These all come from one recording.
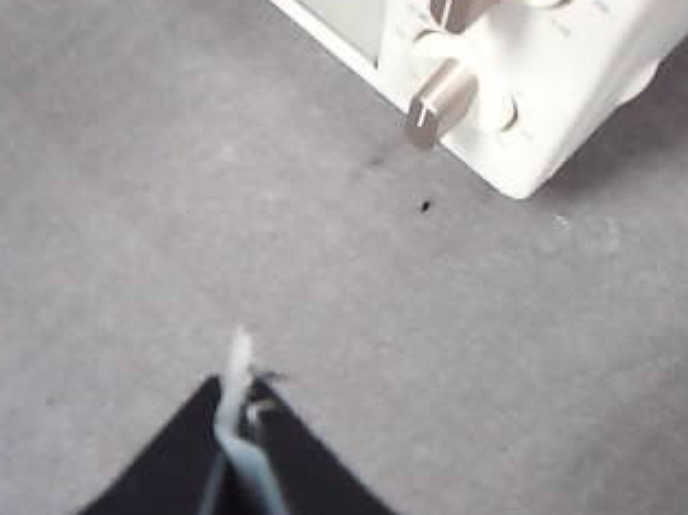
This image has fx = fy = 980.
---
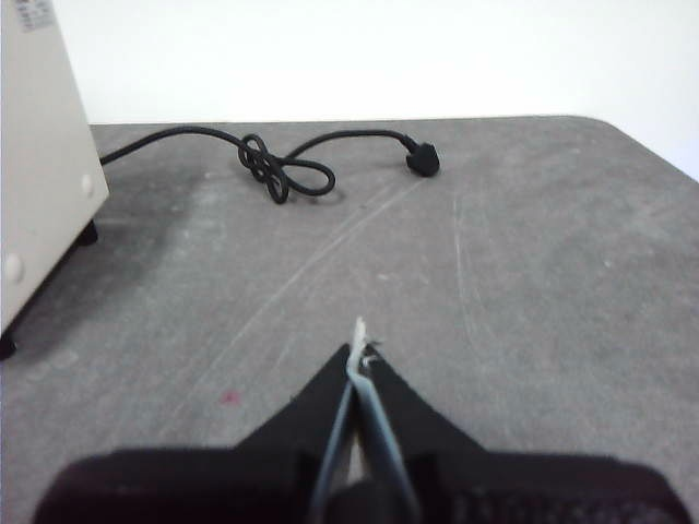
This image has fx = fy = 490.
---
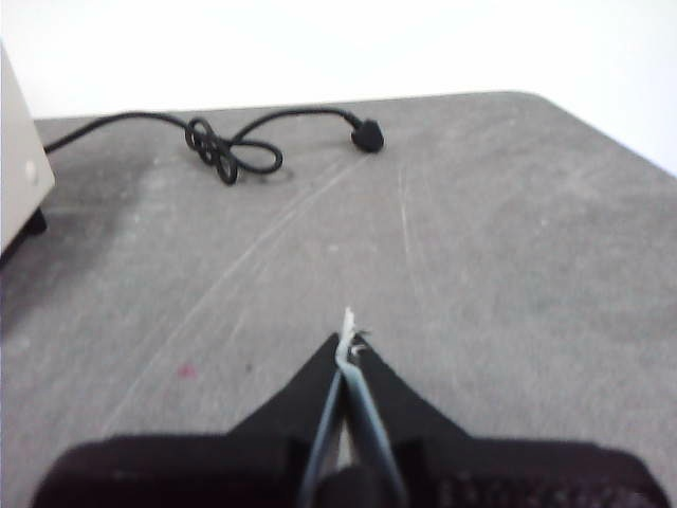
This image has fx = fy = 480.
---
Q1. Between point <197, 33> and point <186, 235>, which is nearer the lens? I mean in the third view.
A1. point <186, 235>

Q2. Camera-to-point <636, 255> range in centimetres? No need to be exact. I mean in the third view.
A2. 38

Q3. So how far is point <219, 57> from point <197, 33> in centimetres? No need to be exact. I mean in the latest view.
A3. 4

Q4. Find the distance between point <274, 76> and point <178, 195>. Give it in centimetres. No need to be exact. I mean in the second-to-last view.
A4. 27

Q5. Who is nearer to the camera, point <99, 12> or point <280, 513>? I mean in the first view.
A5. point <280, 513>

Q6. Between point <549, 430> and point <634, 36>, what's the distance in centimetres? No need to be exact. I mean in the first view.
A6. 16

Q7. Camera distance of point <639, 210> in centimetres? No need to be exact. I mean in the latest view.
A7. 44

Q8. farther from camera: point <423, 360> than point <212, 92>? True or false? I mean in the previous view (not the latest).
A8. False

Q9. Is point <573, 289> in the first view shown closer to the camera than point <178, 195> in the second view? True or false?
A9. True

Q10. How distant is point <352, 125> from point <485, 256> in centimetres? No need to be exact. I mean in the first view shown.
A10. 7

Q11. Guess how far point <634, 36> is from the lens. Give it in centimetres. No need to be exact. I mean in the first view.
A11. 22

